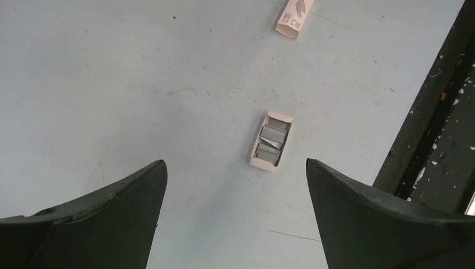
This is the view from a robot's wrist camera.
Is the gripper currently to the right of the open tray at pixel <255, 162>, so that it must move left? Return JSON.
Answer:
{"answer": false}
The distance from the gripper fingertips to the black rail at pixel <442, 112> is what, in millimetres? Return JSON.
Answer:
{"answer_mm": 252}
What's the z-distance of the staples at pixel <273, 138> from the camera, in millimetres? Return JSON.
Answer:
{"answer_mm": 278}
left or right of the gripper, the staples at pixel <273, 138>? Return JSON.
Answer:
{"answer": "right"}
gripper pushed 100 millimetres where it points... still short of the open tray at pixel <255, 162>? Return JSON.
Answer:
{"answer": false}
